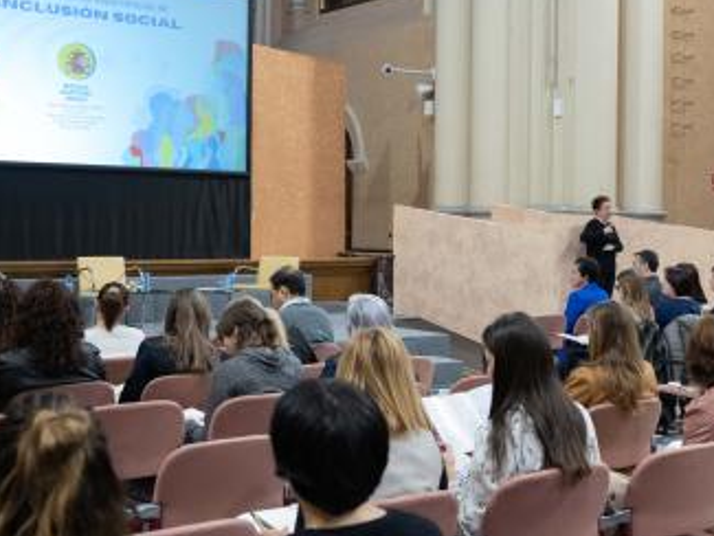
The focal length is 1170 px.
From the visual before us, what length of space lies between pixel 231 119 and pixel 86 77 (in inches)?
62.7

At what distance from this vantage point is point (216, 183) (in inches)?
493

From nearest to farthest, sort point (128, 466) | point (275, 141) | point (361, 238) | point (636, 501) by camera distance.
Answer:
point (636, 501)
point (128, 466)
point (275, 141)
point (361, 238)

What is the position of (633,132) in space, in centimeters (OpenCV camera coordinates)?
(301, -147, 1250)

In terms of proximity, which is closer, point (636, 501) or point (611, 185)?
point (636, 501)

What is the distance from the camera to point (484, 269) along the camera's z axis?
1108 centimetres

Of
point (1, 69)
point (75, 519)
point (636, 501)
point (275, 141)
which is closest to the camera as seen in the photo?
point (75, 519)

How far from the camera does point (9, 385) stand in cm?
423

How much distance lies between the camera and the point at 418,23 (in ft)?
50.6

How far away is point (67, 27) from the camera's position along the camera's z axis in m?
11.3

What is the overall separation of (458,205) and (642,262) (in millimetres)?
5332

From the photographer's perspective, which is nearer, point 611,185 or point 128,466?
point 128,466

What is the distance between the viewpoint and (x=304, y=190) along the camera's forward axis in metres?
13.7

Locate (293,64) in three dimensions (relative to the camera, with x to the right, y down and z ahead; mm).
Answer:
(-711, -2309, 13475)

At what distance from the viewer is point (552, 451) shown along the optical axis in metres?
3.09

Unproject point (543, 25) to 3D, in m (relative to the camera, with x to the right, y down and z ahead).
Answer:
(2.02, -2.63, 12.53)

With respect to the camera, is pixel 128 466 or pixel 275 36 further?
pixel 275 36

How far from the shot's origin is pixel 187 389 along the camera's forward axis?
4718 mm

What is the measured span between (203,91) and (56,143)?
1571 mm

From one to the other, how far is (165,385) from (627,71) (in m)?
9.07

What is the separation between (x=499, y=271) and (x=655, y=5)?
3785mm

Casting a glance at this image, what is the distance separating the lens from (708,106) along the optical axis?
13500mm

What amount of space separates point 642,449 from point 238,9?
8.92 metres
